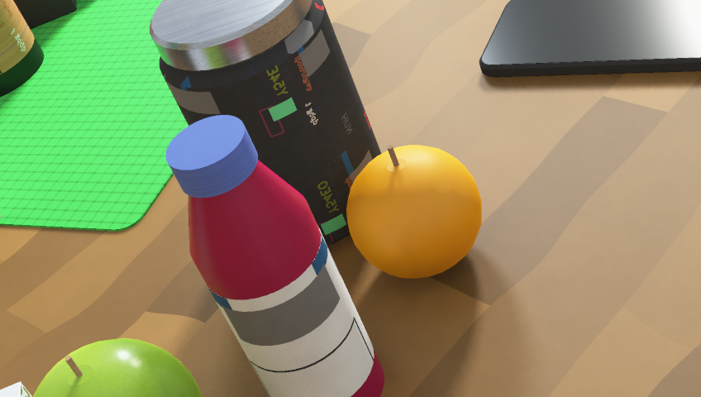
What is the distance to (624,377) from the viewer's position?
0.43m

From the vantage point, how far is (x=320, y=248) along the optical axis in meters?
0.42

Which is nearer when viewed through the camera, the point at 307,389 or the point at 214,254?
the point at 214,254

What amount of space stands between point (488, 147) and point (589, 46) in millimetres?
82

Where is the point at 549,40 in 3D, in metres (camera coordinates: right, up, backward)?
(0.108, 0.085, -0.606)

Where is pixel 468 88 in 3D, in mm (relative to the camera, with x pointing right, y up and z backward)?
(64, 60, -611)

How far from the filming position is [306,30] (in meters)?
0.49

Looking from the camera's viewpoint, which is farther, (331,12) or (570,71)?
(331,12)

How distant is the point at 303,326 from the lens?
422mm

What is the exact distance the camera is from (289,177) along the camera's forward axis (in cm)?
51.4

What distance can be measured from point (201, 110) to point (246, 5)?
5.1cm

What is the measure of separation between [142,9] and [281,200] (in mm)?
449

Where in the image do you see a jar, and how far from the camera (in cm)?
(273, 90), 48.6 cm

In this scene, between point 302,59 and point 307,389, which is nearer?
point 307,389

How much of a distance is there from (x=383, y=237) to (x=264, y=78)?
0.09 metres

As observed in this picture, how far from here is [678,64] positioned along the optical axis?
55.9cm

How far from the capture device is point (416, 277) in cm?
49.5

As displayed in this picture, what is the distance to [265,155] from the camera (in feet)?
1.66
